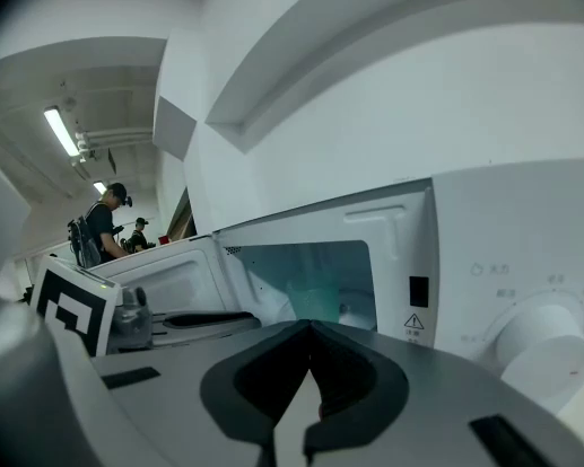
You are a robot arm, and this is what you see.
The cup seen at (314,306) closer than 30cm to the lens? Yes
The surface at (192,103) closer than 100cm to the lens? Yes
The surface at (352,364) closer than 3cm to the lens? No
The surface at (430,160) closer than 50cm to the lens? Yes
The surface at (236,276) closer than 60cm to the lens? Yes
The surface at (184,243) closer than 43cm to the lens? Yes
